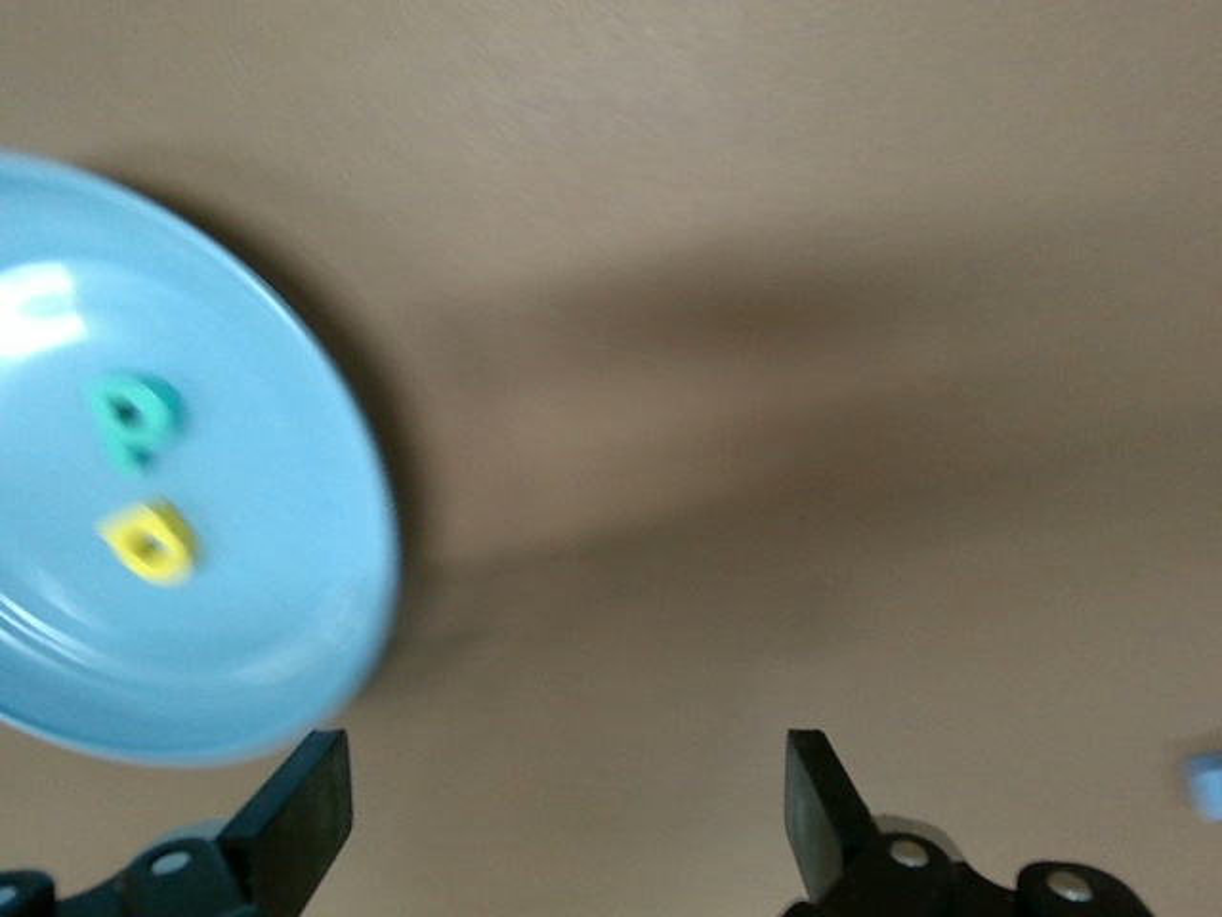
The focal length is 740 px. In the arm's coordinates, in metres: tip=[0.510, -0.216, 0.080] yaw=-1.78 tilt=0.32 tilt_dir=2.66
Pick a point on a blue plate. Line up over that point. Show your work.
Blue plate: pixel (210, 667)
Where the gripper would land: (608, 554)
Offset right in the picture ≈ -0.142 m
Offset up in the picture ≈ -0.044 m
Picture right, in the arm's axes = (cos(yaw), sin(yaw)) = (cos(-1.78), sin(-1.78)) = (-0.208, -0.978)
Picture up, in the arm's axes = (-sin(yaw), cos(yaw)) = (0.978, -0.208)
Move = offset right · picture right + offset up · picture up = -0.142 · (-0.208, -0.978) + (-0.044) · (0.978, -0.208) = (-0.013, 0.148) m
New position = tip + move = (0.510, -0.216) + (-0.013, 0.148) = (0.497, -0.068) m
Length of the move = √((-0.013)² + 0.148²) = 0.149 m
Already lined up (within 0.02 m)? 0.149 ≥ 0.02, so no
